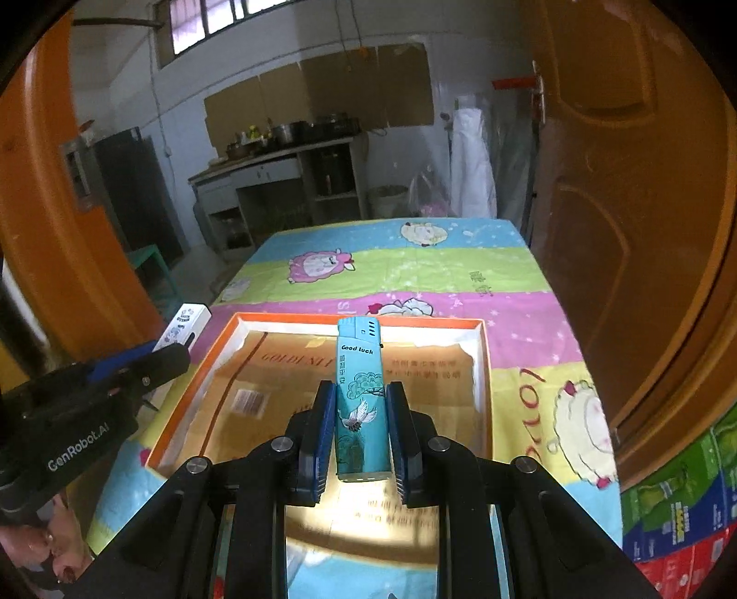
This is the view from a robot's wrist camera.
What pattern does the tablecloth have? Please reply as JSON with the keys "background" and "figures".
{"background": "colourful stripes", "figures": "cartoon sheep"}
Where along the depth axis is the teal Good Luck lighter near (x=359, y=396), counting from the camera in inches?
Looks like 4.7in.
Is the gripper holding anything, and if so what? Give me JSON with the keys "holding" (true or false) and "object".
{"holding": true, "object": "teal lighter"}
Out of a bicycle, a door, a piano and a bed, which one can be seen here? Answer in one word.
Door
